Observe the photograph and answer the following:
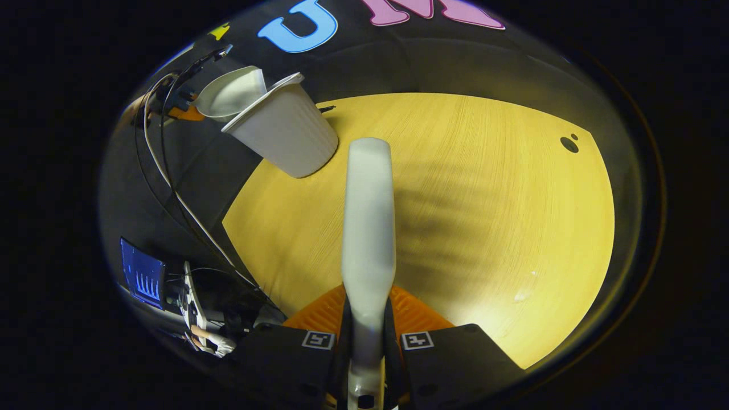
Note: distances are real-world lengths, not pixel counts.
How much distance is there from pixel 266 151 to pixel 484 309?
466 mm

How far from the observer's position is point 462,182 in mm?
241

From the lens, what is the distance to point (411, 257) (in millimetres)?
233

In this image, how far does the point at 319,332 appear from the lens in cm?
6.4

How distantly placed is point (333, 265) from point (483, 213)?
24.1 centimetres

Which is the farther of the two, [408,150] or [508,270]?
[408,150]

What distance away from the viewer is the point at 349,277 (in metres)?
0.10

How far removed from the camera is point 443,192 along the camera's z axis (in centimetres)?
24.8

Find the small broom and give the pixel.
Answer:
(369, 228)

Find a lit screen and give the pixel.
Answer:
[142, 273]

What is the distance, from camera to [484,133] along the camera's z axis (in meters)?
0.25

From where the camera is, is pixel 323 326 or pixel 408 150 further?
pixel 408 150

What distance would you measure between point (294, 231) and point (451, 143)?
0.35 meters

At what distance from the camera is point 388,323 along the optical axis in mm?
82

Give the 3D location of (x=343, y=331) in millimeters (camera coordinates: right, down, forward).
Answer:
(-12, 71, 73)

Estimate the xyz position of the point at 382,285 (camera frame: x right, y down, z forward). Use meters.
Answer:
(0.009, 0.048, 0.094)

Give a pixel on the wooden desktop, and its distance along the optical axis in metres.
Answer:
(484, 228), 0.204 metres

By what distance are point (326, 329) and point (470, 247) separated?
203 millimetres

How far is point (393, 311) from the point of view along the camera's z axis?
0.309ft

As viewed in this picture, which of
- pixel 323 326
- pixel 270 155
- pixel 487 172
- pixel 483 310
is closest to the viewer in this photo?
pixel 323 326
